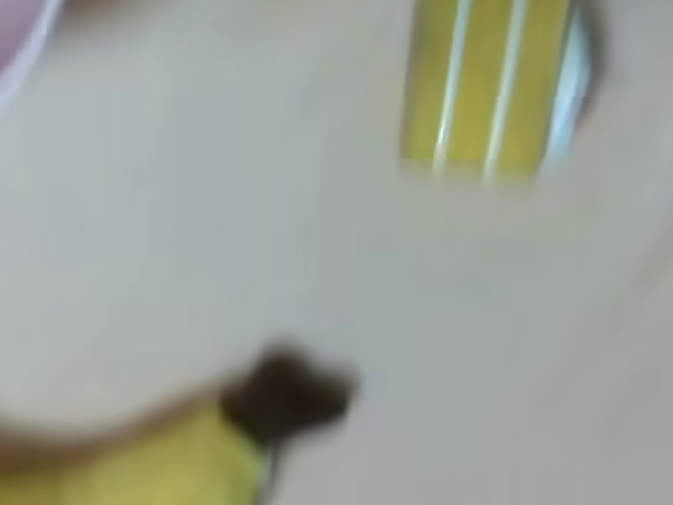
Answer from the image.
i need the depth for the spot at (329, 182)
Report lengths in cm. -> 29.2 cm
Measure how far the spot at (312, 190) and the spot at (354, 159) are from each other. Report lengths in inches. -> 0.5 in
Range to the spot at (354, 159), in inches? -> 11.4 in
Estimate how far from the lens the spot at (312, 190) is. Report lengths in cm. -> 29.3 cm
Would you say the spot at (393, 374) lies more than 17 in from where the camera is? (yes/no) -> no
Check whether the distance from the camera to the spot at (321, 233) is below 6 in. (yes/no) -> no
